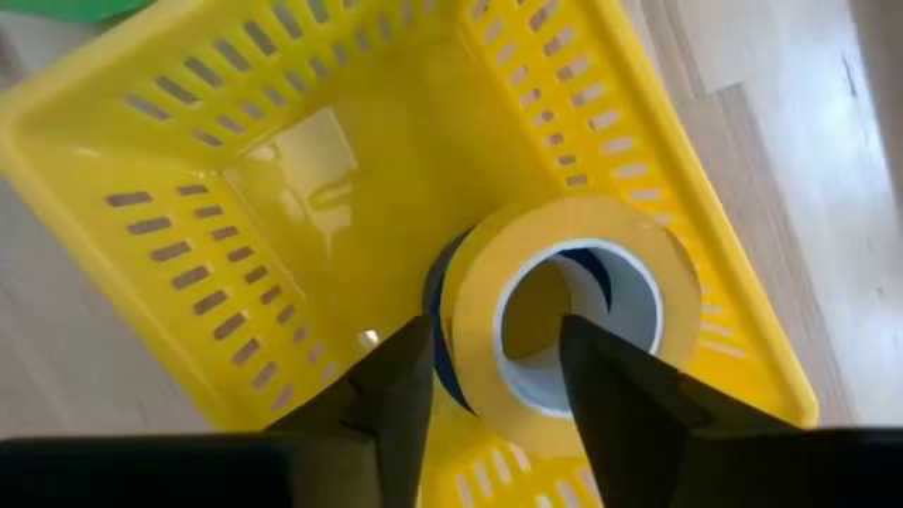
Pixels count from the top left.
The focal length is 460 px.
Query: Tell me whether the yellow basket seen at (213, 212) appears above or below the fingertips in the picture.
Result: Above
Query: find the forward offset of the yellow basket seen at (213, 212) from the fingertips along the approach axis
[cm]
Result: About 2.5 cm
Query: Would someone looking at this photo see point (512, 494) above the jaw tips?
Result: No
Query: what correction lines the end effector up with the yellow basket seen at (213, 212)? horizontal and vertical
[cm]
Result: Left by 7.9 cm, then up by 2.3 cm
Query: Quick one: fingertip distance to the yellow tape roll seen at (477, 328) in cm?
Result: About 1.2 cm
